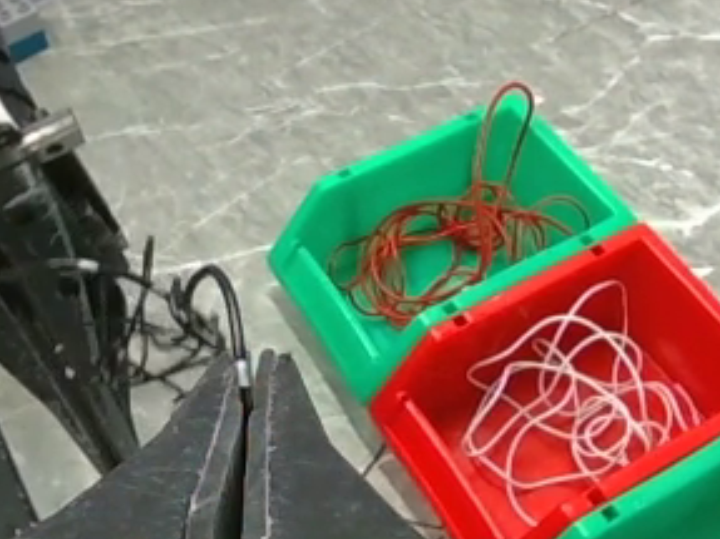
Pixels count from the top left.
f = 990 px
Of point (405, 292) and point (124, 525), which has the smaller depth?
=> point (124, 525)
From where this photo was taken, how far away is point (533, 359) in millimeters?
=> approx. 567 millimeters
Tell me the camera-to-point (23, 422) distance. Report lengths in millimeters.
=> approx. 581 millimeters
